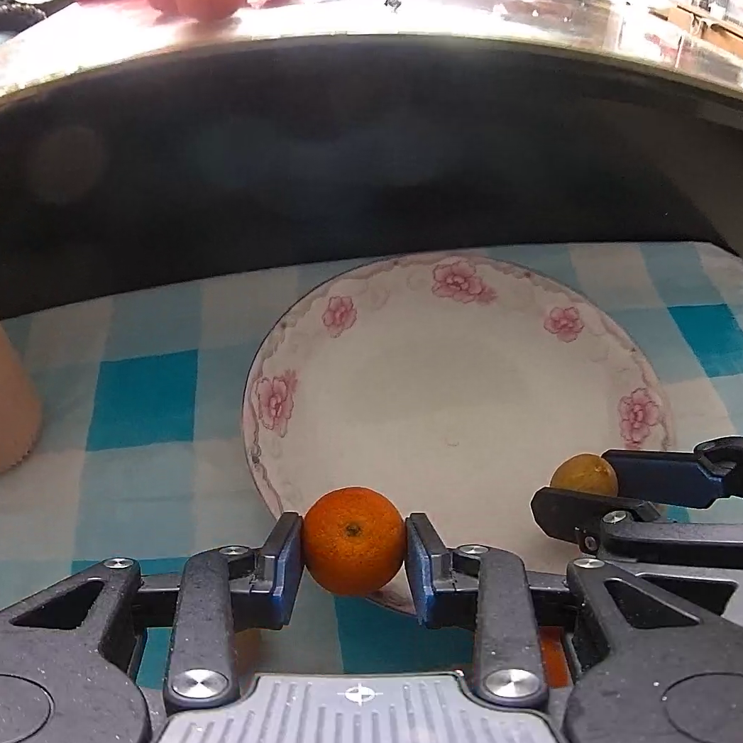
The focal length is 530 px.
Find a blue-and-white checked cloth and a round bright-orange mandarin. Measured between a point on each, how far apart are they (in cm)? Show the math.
Blue-and-white checked cloth: pixel (148, 409), depth ≈ 24.9 cm
Round bright-orange mandarin: pixel (354, 540), depth ≈ 13.5 cm
Difference across the image ≈ 10.8 cm
Depth difference = 24.9 - 13.5 = 11.4 cm
Distance = √(difference across the image² + depth difference²) = √(10.8² + 11.4²) = 15.7 cm
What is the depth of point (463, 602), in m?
0.101
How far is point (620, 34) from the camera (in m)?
0.249
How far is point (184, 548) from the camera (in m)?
0.207
